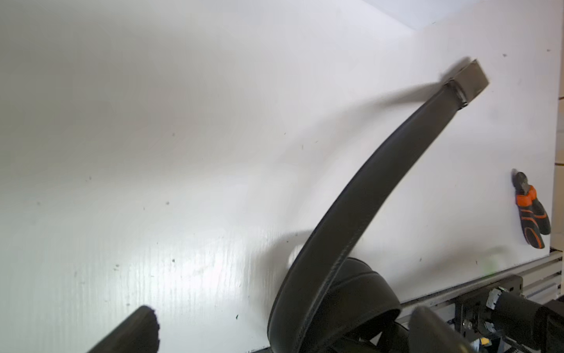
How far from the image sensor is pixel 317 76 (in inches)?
10.63

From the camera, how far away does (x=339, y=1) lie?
278 mm

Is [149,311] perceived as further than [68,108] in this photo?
No

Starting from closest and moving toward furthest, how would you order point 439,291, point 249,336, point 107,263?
point 107,263, point 249,336, point 439,291

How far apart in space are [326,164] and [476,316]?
13.99 inches

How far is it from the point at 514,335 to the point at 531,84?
405mm

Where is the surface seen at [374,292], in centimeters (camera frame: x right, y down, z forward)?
(8.1, 9.4, 23.0)

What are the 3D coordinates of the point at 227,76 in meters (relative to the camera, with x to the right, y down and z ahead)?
(-0.048, -0.083, 0.229)

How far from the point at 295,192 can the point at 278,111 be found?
0.08m

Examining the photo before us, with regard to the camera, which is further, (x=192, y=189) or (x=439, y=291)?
(x=439, y=291)

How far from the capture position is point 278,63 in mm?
250

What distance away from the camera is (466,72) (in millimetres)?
365

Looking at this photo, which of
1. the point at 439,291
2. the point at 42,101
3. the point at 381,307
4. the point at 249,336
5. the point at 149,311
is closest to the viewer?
the point at 149,311

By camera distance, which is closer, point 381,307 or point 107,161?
point 107,161

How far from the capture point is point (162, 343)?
0.22 meters

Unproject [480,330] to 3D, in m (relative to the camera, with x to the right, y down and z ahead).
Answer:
(0.313, 0.226, 0.412)

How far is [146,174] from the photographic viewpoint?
20.5 centimetres

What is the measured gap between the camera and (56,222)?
0.18 meters

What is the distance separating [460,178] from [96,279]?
1.485ft

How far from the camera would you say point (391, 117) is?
320 millimetres

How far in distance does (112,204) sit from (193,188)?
5.8cm

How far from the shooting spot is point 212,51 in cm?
22.2

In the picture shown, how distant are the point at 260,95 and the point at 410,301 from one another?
316mm
